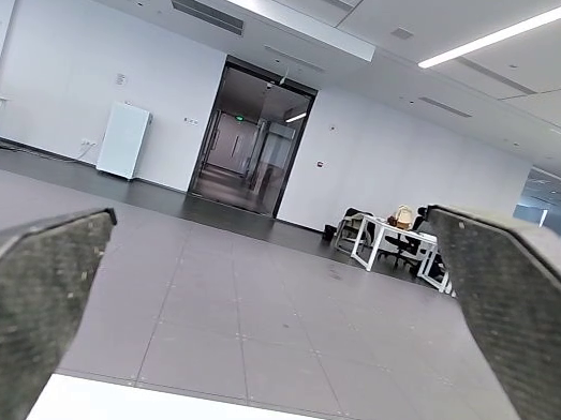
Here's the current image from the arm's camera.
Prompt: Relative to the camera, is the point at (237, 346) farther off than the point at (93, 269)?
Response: Yes.

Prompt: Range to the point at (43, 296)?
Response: Around 2.8 in.

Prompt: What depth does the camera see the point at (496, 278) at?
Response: Around 2.6 in.

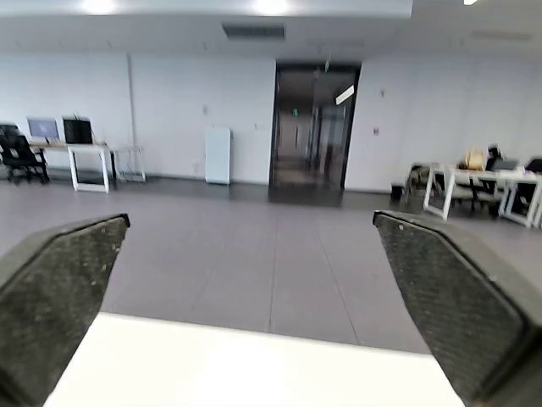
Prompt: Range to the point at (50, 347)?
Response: Around 2.5 in.

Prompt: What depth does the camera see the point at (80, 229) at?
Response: Around 3.0 in.

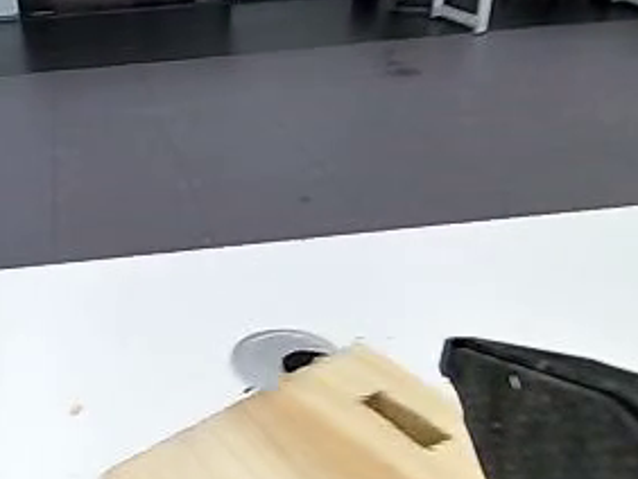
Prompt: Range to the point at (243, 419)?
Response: Around 11.3 in.

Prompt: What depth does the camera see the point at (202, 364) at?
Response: Around 14.5 in.

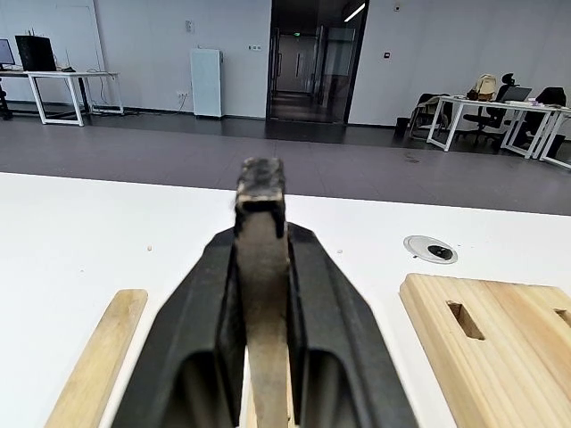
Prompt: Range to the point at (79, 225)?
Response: Around 13.3 in.

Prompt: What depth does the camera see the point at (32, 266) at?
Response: Around 10.5 in.

